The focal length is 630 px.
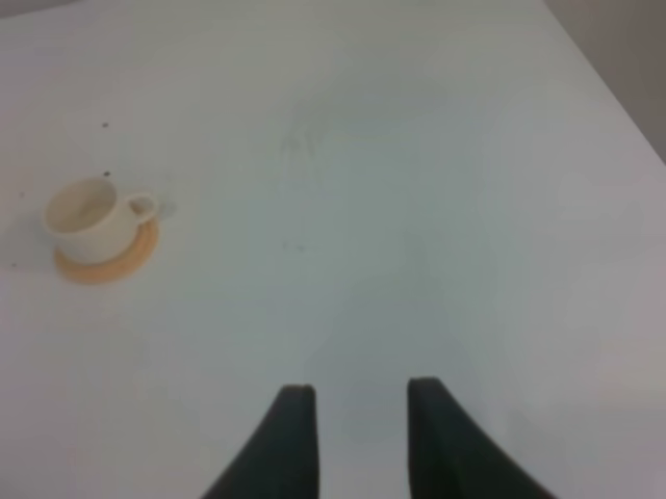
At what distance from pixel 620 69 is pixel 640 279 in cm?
38.2

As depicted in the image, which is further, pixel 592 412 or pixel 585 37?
pixel 585 37

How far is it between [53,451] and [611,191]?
0.43 metres

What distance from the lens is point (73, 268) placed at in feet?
1.53

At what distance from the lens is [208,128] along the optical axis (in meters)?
0.57

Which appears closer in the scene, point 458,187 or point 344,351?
point 344,351

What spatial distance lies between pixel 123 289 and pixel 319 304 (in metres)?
0.14

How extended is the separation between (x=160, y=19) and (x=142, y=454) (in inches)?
18.99

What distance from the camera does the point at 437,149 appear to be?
53.4 cm

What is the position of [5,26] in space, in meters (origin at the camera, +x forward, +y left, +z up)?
(0.697, 0.359, 0.245)

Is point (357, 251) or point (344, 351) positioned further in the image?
point (357, 251)

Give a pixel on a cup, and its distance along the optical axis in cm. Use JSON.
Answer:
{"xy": [88, 217], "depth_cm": 47.4}

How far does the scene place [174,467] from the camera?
37.6 centimetres

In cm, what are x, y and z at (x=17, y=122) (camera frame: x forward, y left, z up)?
(58.7, 29.1, 11.8)

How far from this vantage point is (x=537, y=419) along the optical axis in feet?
1.25

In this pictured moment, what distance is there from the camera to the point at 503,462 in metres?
0.09

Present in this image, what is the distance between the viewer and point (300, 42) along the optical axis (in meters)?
0.64

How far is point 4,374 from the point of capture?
422mm
